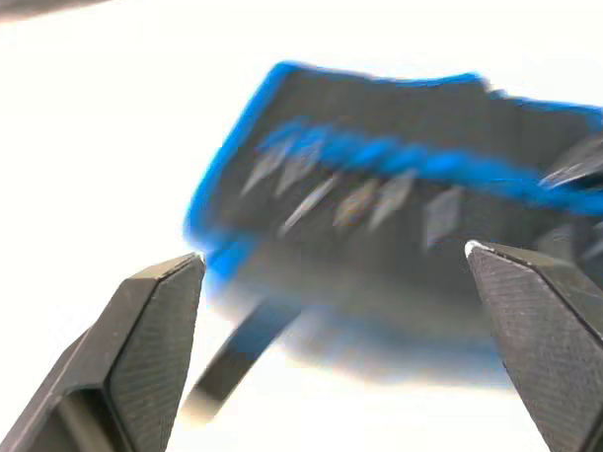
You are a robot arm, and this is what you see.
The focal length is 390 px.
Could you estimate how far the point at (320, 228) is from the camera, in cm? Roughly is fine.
Around 17cm.

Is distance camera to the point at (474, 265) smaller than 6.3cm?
No.

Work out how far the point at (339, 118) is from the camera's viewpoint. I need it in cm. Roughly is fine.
Around 21cm.

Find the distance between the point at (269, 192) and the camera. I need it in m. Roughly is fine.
Around 0.18m.

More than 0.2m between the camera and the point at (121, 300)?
No.

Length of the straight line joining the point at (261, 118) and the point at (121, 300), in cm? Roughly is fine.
Around 15cm.

